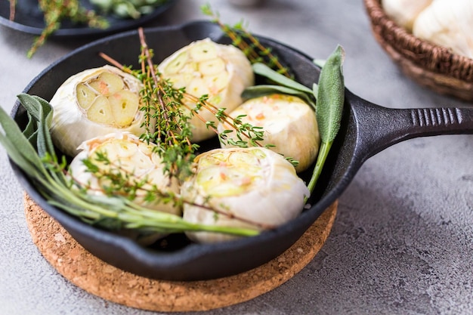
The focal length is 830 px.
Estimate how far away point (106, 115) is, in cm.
39.4
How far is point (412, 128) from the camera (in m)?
0.39
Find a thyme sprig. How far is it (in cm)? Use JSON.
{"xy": [174, 106], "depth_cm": 41.0}
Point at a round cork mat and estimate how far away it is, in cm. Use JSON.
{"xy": [164, 288], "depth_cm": 36.4}
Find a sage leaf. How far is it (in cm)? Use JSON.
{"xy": [329, 107], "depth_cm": 40.4}
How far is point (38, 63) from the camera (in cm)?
51.9
